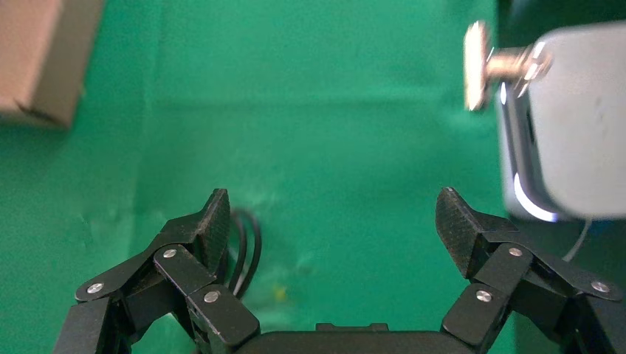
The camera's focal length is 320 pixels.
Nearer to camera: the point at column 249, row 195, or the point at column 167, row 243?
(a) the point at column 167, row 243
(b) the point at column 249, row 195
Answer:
a
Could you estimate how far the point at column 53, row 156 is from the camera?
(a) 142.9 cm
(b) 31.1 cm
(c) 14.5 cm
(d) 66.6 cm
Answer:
b
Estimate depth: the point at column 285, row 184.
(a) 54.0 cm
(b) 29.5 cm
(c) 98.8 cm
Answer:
b
